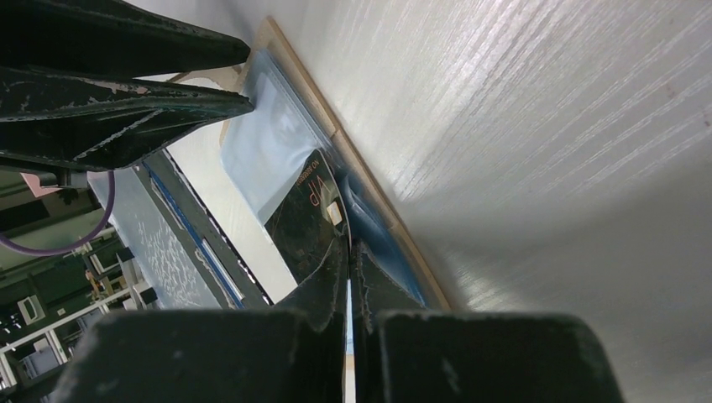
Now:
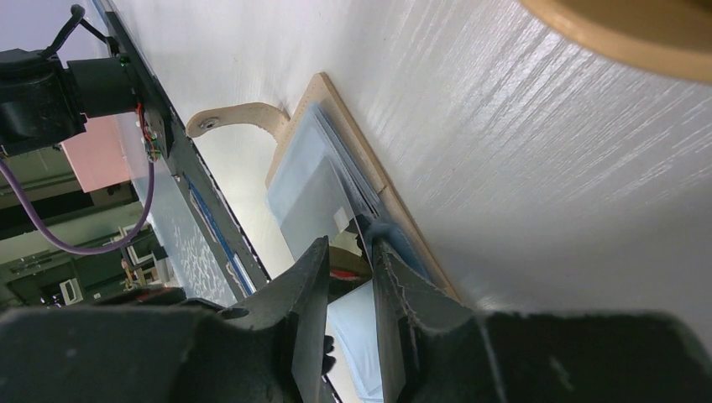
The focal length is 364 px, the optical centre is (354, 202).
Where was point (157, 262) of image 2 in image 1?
[123, 265]
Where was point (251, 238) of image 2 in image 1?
[218, 219]
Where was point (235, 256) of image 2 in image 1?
[203, 241]
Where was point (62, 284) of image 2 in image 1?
[20, 302]
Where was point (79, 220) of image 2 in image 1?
[34, 232]
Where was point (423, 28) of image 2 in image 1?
out of view
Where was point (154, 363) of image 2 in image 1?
on the gripper
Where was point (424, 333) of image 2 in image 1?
on the gripper
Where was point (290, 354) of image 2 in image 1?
on the gripper
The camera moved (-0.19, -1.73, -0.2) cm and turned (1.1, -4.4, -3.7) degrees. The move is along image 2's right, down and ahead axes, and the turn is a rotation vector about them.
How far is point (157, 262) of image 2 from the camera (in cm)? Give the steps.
Match in image 1: (123, 265)
Lens distortion: small
Corrected for the turn = (123, 265) rotated by (-1.1, 4.4, 3.7) degrees = (156, 256)
Disparity in y = 256 - 262 = -6 px, too small to triangulate
Estimated depth ≈ 82.8 cm
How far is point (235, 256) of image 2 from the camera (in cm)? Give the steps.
Match in image 1: (203, 241)
Lens distortion: small
Corrected for the turn = (203, 241) rotated by (-1.1, 4.4, 3.7) degrees = (232, 238)
Disparity in y = 238 - 256 = -18 px
Pixels from centre = 238 - 202 = 36 px
Depth = (focal length · move down - pixels from centre · move ahead) / disparity = (364 · (-1.73) - 36 · (-0.2)) / (-18) = (-629.72 - (-7.2)) / (-18) = -622.52 / (-18) = 34.6 cm
